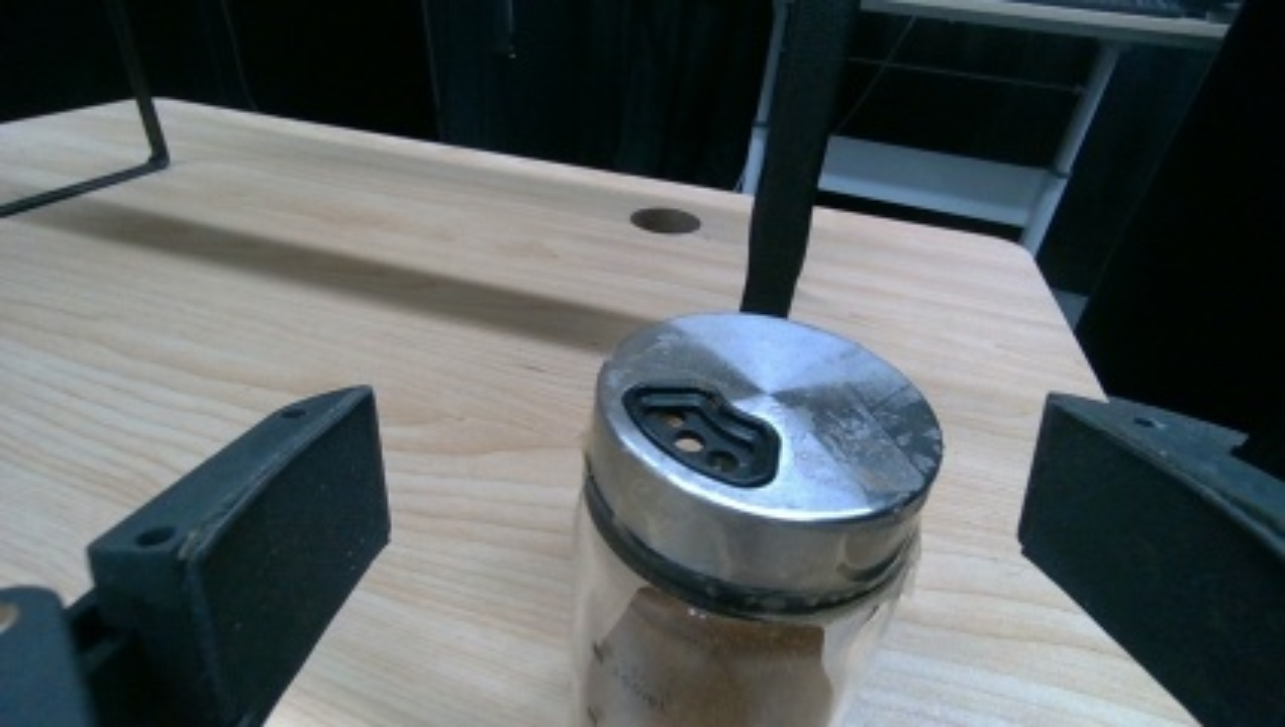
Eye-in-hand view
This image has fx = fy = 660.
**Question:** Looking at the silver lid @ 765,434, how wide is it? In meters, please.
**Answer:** 0.048 meters wide.

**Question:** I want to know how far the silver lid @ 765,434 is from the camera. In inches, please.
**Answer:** 3.8 inches from the camera.

